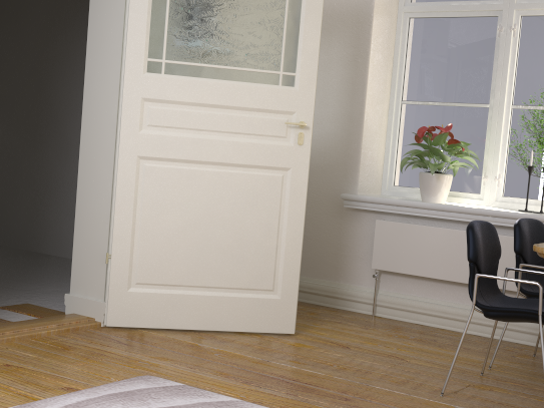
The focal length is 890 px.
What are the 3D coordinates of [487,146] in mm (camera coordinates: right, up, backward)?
(1450, 384, -6011)

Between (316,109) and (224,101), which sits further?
(316,109)

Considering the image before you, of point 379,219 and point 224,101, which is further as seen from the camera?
point 379,219

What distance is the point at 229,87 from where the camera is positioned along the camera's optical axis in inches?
194

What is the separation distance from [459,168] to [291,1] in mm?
1881

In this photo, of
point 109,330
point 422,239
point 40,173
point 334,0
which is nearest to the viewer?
point 109,330

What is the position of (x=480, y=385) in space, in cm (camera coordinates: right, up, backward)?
(102, -89, -434)

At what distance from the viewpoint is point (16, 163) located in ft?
26.3

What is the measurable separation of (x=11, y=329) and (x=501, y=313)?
7.93 ft

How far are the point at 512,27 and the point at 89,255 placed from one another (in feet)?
10.2

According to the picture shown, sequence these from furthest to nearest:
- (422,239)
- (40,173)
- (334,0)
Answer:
(40,173)
(334,0)
(422,239)

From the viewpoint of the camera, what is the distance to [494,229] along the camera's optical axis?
436 cm

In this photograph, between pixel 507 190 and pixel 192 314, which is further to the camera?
pixel 507 190

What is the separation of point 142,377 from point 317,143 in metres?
2.81

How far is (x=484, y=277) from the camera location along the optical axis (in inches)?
158

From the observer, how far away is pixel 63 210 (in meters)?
7.70

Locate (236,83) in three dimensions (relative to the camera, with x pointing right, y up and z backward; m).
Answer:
(-0.20, 0.67, -4.94)

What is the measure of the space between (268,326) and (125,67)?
1659 millimetres

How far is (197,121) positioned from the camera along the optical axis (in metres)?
4.91

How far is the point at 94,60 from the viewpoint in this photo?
195 inches

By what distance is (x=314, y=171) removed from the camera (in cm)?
631

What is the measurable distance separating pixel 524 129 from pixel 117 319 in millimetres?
2938

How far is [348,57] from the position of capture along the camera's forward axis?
6158 mm
